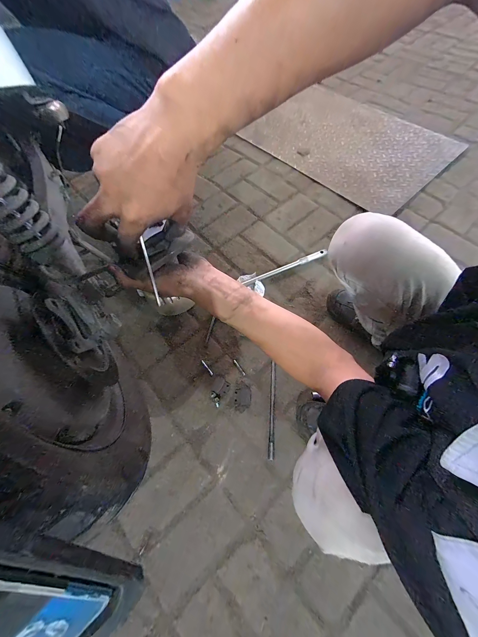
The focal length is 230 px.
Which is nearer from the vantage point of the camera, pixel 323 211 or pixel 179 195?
pixel 179 195

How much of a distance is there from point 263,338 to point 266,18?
26.6 cm

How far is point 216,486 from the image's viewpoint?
0.505m

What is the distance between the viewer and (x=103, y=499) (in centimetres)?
25.0

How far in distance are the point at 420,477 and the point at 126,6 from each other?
3.446ft

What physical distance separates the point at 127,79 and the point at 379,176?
0.898 m

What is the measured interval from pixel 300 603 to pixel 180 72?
0.796 m

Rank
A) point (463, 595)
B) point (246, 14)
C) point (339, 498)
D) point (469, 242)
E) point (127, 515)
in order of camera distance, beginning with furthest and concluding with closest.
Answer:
1. point (469, 242)
2. point (127, 515)
3. point (339, 498)
4. point (246, 14)
5. point (463, 595)

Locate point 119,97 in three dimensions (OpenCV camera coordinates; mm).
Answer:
(-334, -617, 643)

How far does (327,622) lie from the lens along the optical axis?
0.425 m

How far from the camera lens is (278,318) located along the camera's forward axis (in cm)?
30.5

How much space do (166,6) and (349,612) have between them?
1483mm

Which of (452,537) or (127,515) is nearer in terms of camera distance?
(452,537)

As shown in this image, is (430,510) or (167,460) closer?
(430,510)

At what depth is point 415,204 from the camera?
0.825 meters

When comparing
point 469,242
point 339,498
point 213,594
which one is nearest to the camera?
point 339,498

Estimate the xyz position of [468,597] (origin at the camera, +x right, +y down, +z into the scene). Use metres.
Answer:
(0.121, 0.147, 0.117)

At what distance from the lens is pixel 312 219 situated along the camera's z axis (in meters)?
0.835

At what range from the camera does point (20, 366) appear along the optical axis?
30.3 cm

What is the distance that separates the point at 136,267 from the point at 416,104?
158.5 centimetres

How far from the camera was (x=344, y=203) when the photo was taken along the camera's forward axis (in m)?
0.863

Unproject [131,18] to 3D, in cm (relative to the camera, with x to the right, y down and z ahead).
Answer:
(-27.0, -75.3, 58.0)

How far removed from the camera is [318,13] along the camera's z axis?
0.472 feet
